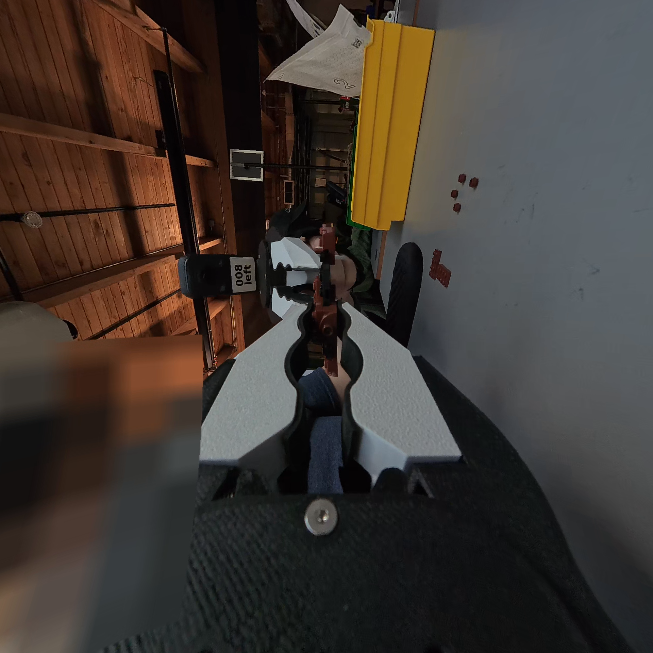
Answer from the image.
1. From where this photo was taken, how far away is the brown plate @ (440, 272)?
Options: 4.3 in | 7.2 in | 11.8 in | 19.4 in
11.8 in
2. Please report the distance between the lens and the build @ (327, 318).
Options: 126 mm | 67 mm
126 mm
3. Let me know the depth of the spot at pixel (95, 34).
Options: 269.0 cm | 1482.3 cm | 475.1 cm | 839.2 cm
269.0 cm
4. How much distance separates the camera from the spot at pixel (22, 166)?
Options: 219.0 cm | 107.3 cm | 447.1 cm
219.0 cm
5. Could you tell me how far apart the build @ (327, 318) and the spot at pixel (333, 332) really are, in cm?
0.8 cm
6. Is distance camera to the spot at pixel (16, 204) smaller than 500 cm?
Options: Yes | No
Yes
